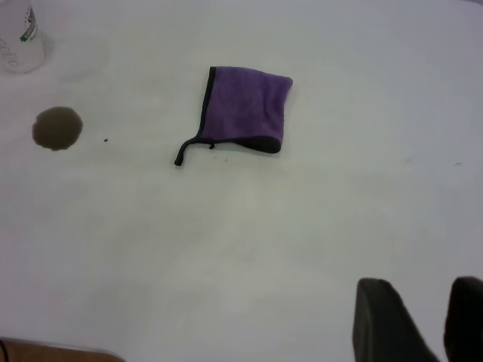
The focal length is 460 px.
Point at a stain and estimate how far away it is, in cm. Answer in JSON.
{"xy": [57, 126], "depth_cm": 57.4}
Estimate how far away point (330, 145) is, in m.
0.570
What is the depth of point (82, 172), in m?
0.543
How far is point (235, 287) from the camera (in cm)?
48.1
